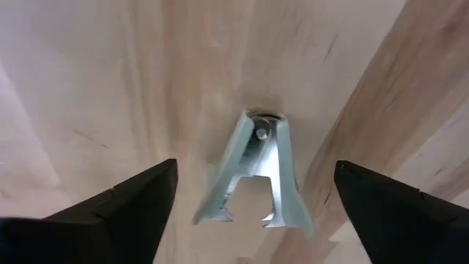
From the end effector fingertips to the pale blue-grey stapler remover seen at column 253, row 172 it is 11 mm.
